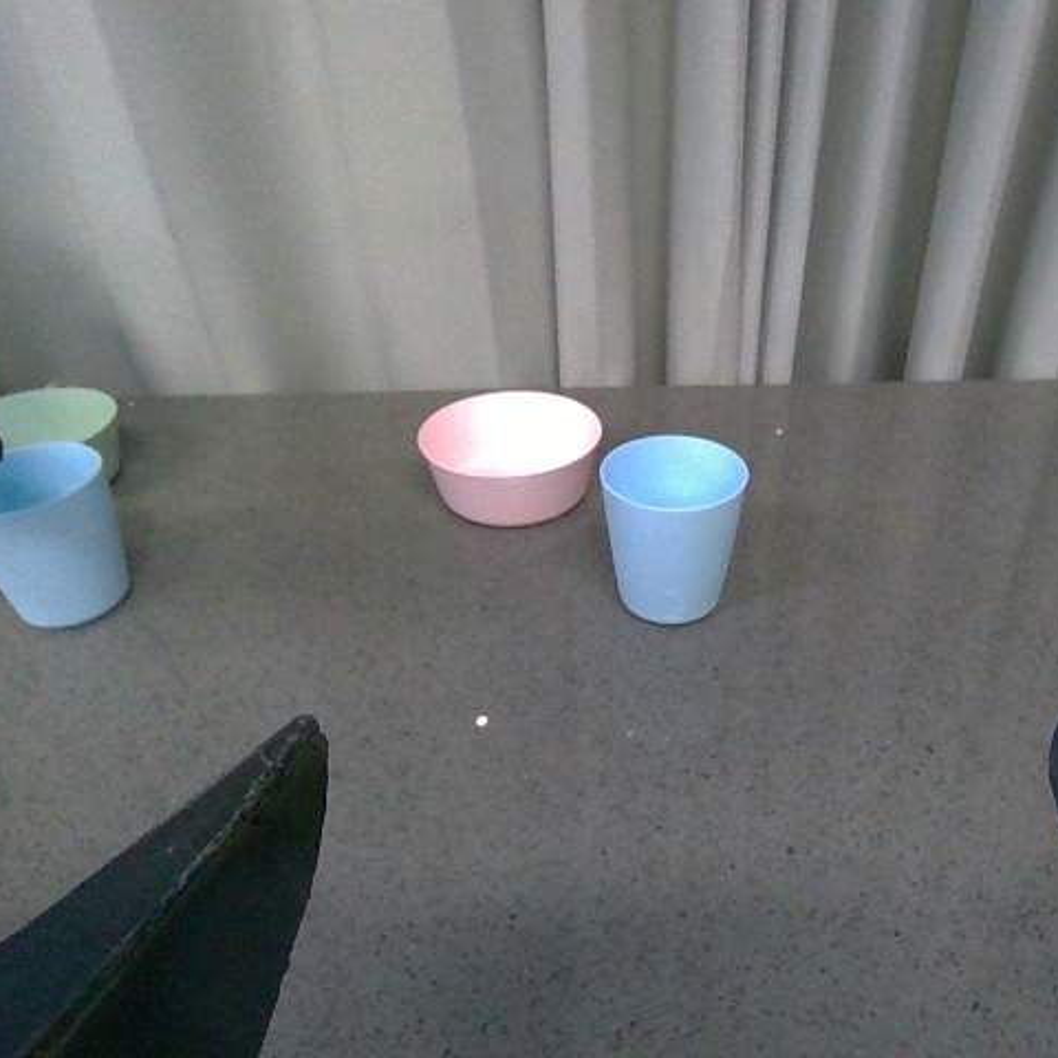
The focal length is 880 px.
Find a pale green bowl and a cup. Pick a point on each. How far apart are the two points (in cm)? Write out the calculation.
Pale green bowl: pixel (62, 413), depth ≈ 63.6 cm
Cup: pixel (673, 486), depth ≈ 49.3 cm
Difference across the image ≈ 44.0 cm
Depth difference = 63.6 - 49.3 = 14.3 cm
Distance = sqrt(difference across the image^2 + depth difference^2) = sqrt(44.0^2 + 14.3^2) = 46.3 cm
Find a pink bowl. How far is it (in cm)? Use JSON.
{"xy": [508, 452], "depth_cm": 62.4}
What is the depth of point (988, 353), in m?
0.743
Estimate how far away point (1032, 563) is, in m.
0.520
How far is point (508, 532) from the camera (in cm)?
55.1
